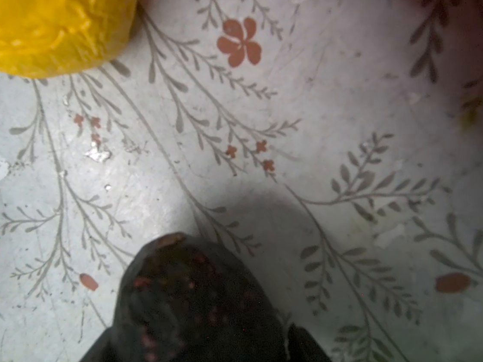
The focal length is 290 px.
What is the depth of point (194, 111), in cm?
9.7
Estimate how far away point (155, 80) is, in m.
0.097
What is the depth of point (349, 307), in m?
0.104
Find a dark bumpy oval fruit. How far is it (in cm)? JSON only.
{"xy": [218, 349], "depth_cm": 6.8}
